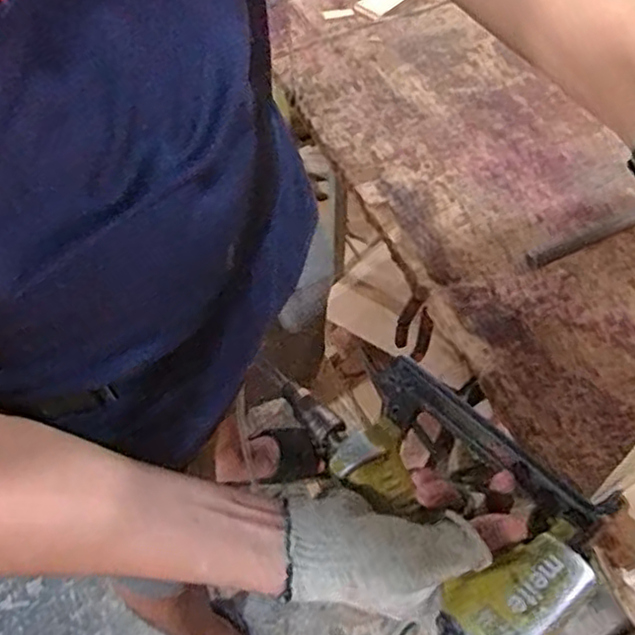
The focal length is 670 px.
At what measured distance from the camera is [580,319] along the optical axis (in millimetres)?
598

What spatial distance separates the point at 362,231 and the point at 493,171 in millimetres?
606

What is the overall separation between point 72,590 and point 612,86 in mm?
1203

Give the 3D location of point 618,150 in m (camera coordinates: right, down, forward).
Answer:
(0.317, -0.177, 0.696)

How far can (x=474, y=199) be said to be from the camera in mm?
667

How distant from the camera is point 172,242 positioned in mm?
352

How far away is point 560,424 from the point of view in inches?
21.61

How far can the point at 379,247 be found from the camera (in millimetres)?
1254

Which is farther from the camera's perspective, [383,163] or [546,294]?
[383,163]

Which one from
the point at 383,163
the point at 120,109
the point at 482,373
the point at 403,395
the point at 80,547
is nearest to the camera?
the point at 120,109

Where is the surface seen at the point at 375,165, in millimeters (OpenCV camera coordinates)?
(60, -160, 691)

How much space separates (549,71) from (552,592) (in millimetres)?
279

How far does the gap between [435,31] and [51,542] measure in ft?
2.273

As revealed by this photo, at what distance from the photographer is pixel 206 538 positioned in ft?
1.293

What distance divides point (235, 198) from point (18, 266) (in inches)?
4.95

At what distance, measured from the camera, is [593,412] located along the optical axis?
0.555 meters

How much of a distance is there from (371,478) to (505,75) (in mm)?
524

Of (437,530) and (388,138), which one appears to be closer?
(437,530)

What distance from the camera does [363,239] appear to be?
4.167 feet

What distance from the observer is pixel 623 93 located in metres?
0.302

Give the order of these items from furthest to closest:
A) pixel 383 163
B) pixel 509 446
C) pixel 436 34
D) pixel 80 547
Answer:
1. pixel 436 34
2. pixel 383 163
3. pixel 509 446
4. pixel 80 547

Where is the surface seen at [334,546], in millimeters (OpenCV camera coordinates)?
(10, 134, 402)

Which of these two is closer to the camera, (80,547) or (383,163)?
(80,547)
